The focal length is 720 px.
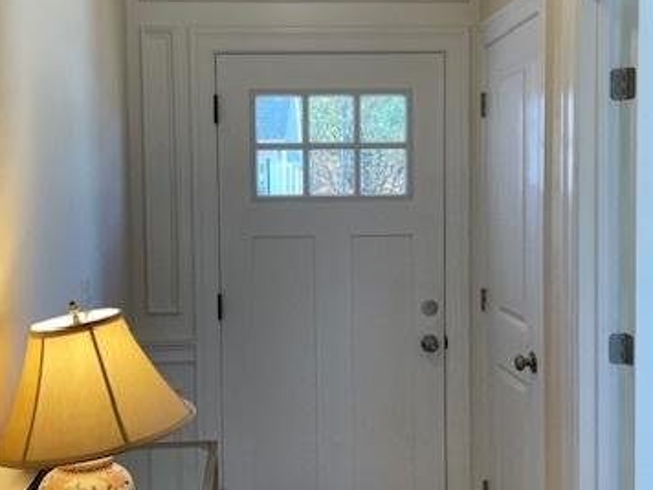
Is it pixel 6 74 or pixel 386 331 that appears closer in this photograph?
pixel 6 74

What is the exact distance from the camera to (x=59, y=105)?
5.79 ft

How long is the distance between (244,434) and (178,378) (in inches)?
13.0

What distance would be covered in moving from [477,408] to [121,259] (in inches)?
56.6

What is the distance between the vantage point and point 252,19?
268 cm

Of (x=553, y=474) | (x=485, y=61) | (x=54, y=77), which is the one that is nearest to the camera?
(x=54, y=77)

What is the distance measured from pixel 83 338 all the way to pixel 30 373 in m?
0.10

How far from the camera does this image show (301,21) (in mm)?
2695

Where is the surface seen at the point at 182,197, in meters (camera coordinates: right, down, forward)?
(-0.54, -0.18, 2.69)

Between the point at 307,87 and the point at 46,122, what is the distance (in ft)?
4.13

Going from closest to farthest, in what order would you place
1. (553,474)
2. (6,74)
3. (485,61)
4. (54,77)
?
(6,74) → (54,77) → (553,474) → (485,61)

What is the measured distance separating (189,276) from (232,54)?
33.1 inches

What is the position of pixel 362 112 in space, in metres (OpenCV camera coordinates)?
(0.13, -0.50, 2.75)

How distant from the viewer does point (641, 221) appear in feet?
6.15

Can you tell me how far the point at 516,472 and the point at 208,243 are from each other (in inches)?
53.3

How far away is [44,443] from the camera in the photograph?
3.59ft

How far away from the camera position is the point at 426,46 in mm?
2734

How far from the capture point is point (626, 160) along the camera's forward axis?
1895 millimetres

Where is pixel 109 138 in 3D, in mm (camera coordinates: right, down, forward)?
(-713, -348, 2368)

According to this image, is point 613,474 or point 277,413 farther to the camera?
point 277,413

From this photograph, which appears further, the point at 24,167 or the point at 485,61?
the point at 485,61

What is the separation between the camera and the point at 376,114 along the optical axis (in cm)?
275

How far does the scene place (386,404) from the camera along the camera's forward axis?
280cm
